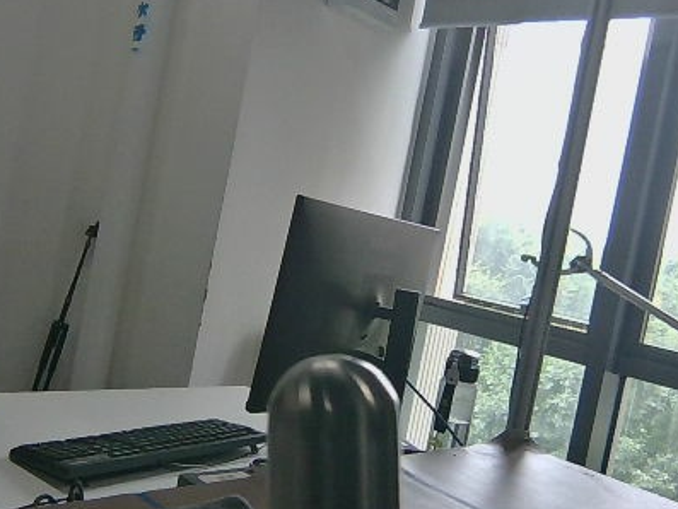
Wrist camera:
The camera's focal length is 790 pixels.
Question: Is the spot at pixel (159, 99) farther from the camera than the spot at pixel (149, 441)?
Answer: Yes

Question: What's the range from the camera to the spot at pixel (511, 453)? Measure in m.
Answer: It's 1.35m away.

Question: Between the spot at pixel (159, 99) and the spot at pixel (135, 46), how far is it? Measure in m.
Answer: It's about 0.19m.

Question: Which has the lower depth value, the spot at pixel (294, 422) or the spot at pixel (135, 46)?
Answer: Pretty sure it's the spot at pixel (294, 422).

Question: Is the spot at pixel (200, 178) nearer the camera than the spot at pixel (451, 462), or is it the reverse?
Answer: It looks like the spot at pixel (451, 462) is nearer.

